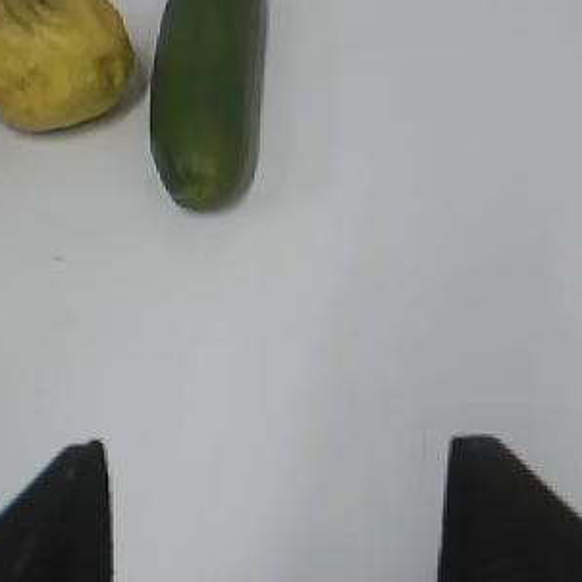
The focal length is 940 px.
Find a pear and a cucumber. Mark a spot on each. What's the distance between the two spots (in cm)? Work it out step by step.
Pear: pixel (47, 47), depth ≈ 40.6 cm
Cucumber: pixel (211, 39), depth ≈ 43.2 cm
Offset in the image plane ≈ 6.9 cm
Depth offset = 43.2 − 40.6 = 2.6 cm
Distance = √(offset in the image plane² + depth offset²) = √(6.9² + 2.6²) = 7.4 cm
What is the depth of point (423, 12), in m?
0.506
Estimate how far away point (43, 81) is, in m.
0.411
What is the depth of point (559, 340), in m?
0.391
